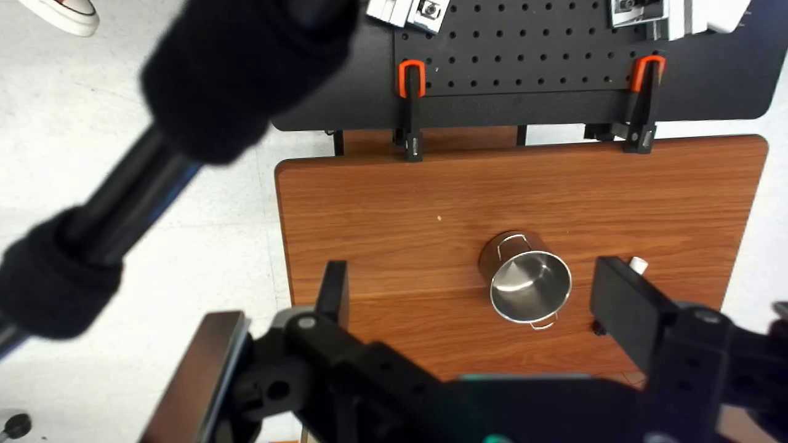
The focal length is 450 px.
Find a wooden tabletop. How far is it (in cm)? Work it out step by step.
Location: (381, 216)
Endpoints: (284, 249), (735, 259)
Span in the image = √((735 − 284)² + (259 − 249)²) = 451 px
Actual span ≈ 60.6 cm
Depth = focal length × actual span ÷ span in the image = 450 × 60.6 ÷ 451 = 60.5 cm
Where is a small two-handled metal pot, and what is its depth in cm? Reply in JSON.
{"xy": [531, 287], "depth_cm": 59.2}
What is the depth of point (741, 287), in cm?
165.4
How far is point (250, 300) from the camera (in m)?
1.494
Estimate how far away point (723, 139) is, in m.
0.559
